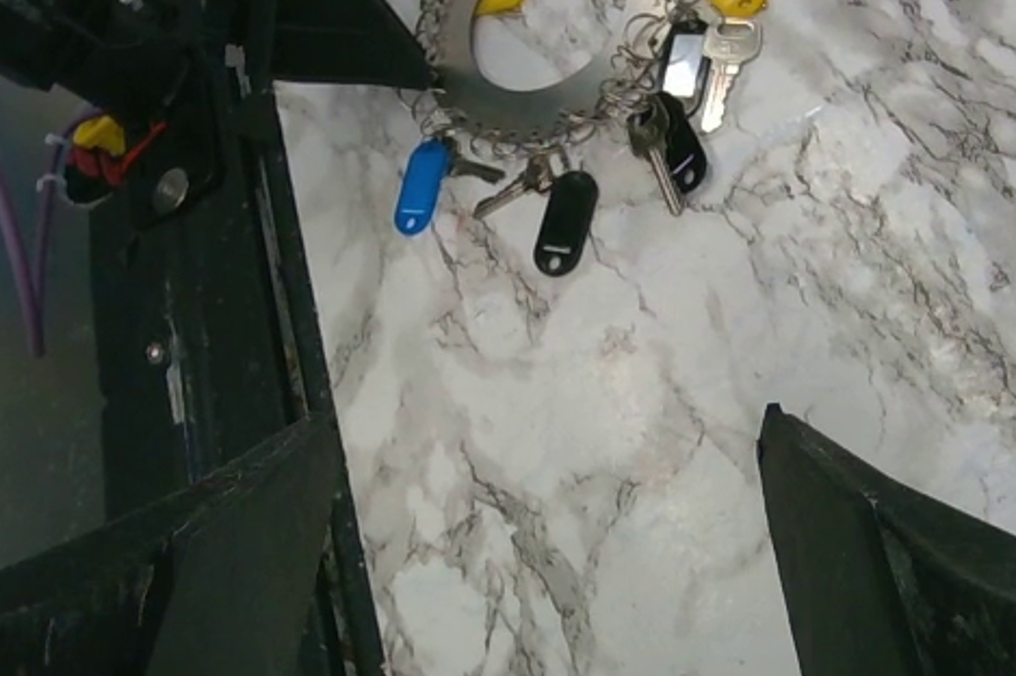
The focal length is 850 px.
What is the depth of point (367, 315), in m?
0.410
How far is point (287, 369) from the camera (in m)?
0.428
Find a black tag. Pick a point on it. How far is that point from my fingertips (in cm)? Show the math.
Where the fingertips would meet: at (545, 435), depth ≈ 14.9 cm
Black tag: at (570, 204), depth ≈ 36.9 cm
Forward = object depth - fingertip depth = 36.9 - 14.9 = 22.0 cm
Right of the fingertips ≈ 0.2 cm
Down from the fingertips ≈ -7.1 cm
Distance = sqrt(forward^2 + right^2 + down^2) = sqrt(22.0^2 + 0.2^2 + (-7.1)^2) = 23.1 cm
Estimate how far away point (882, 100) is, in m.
0.324
